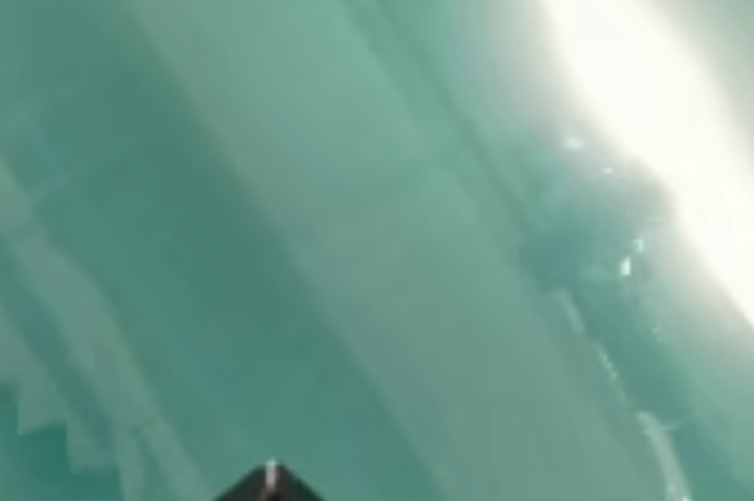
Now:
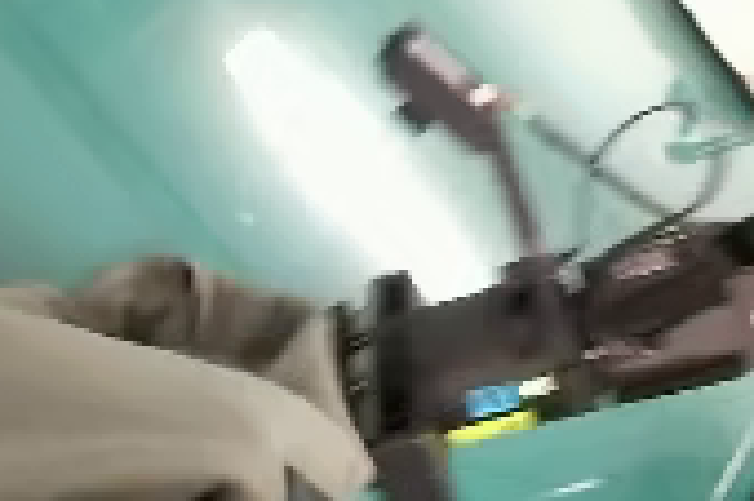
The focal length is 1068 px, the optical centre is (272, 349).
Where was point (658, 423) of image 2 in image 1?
out of view
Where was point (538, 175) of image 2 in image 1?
out of view
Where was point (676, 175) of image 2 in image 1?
out of view
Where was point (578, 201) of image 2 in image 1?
out of view
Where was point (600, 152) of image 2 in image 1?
out of view
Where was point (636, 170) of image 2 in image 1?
out of view
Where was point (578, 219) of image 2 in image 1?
out of view
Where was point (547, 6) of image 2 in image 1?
out of view
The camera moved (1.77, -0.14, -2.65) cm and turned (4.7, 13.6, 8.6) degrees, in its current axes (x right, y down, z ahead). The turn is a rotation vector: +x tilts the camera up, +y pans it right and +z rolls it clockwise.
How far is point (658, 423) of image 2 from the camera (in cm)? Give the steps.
Match in image 1: out of view, so can't triangulate
Estimated depth: about 67.8 cm
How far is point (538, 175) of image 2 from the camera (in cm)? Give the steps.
Match in image 1: out of view, so can't triangulate
Estimated depth: about 69.6 cm
